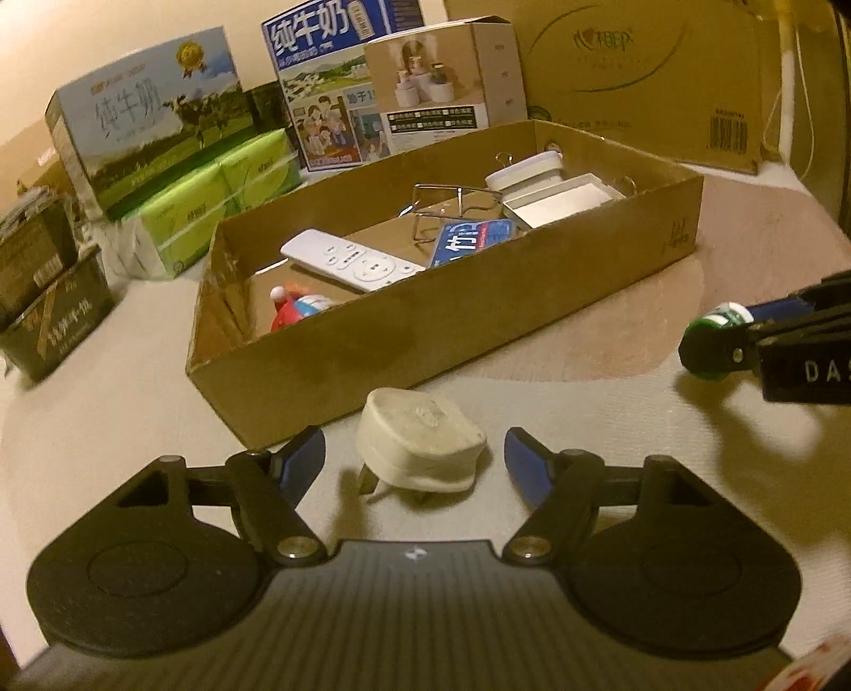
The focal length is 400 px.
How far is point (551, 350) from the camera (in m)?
0.206
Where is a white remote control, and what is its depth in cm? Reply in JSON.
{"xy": [367, 269], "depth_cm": 28.0}
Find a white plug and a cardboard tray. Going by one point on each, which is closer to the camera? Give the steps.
White plug: pixel (415, 440), depth ≈ 13.6 cm
Cardboard tray: pixel (314, 370), depth ≈ 17.6 cm
Compare the depths: 13.6 < 17.6
Closer: white plug
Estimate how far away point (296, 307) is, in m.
0.204
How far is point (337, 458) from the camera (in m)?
0.183
